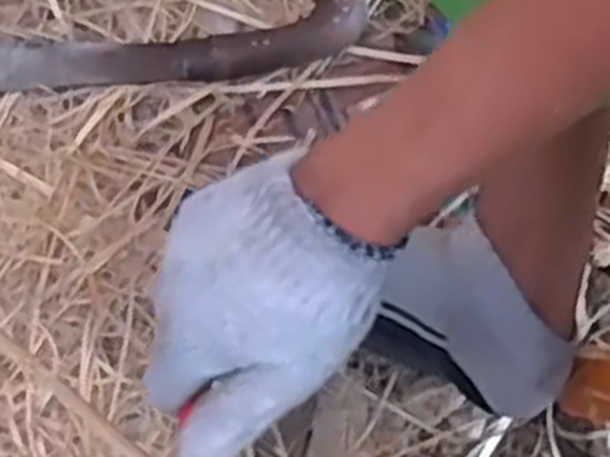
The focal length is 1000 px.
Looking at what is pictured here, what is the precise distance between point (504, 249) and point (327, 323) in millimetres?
217

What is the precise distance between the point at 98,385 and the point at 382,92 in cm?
29.2

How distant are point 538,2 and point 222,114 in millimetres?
395

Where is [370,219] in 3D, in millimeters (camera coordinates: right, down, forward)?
(27, -4, 419)

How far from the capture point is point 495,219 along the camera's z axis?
0.612 metres

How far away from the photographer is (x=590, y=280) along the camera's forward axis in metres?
0.750

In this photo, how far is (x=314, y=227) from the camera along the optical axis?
0.420 meters

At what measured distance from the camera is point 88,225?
72.1 cm

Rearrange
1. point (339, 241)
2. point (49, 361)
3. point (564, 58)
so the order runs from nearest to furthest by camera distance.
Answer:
1. point (564, 58)
2. point (339, 241)
3. point (49, 361)

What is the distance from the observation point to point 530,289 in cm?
62.5

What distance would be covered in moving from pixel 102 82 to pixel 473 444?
369 mm

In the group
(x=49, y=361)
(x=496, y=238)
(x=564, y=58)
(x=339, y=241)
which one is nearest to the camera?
(x=564, y=58)

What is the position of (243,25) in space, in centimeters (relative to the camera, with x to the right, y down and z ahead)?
(-4.7, -15.7, 76.6)

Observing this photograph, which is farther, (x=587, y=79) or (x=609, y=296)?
(x=609, y=296)

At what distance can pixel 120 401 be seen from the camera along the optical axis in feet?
2.313

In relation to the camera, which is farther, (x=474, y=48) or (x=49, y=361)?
(x=49, y=361)

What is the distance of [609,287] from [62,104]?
42.3cm

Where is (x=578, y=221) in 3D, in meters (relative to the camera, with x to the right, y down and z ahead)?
(0.170, -0.005, 0.641)

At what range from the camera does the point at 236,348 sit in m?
0.435

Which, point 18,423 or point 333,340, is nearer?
point 333,340

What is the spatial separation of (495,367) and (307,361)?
240mm

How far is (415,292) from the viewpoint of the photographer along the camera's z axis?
2.059ft

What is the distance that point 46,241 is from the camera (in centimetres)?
70.3
